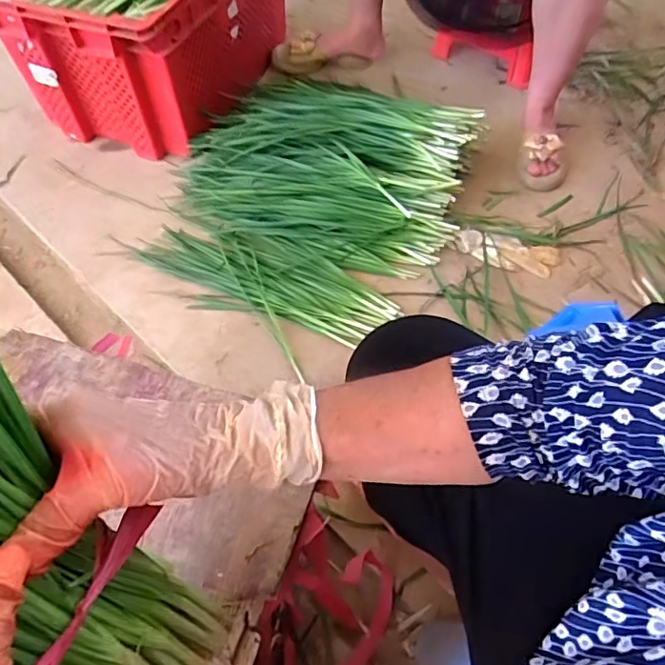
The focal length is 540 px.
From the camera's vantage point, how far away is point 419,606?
712 millimetres

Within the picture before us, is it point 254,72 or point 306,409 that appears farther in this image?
point 254,72

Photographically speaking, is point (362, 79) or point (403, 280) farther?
point (362, 79)

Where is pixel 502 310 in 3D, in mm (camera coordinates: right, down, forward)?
(314, -41, 987)

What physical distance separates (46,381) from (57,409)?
12.36 inches

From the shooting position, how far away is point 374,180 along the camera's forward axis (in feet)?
3.492

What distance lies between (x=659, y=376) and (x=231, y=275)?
874 mm

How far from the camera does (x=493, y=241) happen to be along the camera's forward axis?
1.068 metres

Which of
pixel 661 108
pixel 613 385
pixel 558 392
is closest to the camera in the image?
pixel 613 385

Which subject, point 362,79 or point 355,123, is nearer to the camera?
point 355,123

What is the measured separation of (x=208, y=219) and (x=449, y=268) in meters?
0.499

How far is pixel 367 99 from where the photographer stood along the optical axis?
3.681 ft

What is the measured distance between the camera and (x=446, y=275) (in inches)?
40.67

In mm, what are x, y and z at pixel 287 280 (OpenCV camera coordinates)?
(-83, -97, 1019)

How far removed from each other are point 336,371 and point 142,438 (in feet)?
2.126

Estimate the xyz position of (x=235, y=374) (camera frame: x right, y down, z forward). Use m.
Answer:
(-0.163, 0.072, 0.931)

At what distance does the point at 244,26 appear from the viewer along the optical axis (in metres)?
1.305

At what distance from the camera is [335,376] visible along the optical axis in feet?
3.028

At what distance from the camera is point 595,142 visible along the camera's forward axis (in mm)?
1219

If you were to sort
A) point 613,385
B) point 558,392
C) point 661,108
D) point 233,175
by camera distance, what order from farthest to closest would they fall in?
point 661,108 → point 233,175 → point 558,392 → point 613,385

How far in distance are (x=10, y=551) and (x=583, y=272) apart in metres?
1.017

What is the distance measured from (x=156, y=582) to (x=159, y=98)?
3.449 ft

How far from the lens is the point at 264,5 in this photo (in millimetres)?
1366
